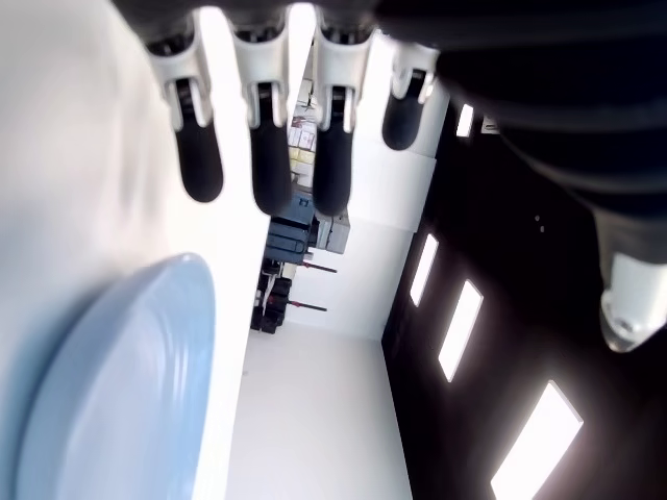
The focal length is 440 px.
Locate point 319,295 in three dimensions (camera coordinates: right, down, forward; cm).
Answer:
(-14.4, 51.6, 525.1)

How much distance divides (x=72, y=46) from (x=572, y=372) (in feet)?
9.955

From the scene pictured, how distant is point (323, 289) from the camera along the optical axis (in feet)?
17.120

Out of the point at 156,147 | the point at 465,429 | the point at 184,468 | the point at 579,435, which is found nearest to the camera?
the point at 156,147

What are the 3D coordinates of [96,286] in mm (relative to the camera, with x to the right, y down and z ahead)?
(-64, 10, 106)

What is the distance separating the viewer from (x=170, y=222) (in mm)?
163

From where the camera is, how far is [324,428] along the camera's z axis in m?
3.983

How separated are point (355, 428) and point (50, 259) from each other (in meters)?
4.381

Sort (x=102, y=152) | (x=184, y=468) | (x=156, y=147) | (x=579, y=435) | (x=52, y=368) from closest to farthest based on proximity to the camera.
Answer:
(x=52, y=368), (x=102, y=152), (x=156, y=147), (x=184, y=468), (x=579, y=435)

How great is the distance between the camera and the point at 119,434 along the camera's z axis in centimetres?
12.6

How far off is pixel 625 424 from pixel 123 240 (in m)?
2.842

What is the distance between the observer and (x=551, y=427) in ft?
7.470

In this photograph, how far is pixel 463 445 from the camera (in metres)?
3.292

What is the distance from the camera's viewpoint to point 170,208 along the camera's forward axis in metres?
0.159

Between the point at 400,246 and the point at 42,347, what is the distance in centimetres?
505.5

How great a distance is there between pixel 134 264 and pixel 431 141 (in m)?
4.816

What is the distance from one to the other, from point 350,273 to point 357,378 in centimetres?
123.5

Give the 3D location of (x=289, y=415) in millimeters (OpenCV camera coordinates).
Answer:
(-410, 1583, 4021)

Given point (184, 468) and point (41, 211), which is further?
point (184, 468)

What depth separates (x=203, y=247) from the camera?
0.229 meters

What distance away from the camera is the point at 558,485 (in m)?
2.304

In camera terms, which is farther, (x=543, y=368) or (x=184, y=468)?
(x=543, y=368)

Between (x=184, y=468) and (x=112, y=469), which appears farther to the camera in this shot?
(x=184, y=468)
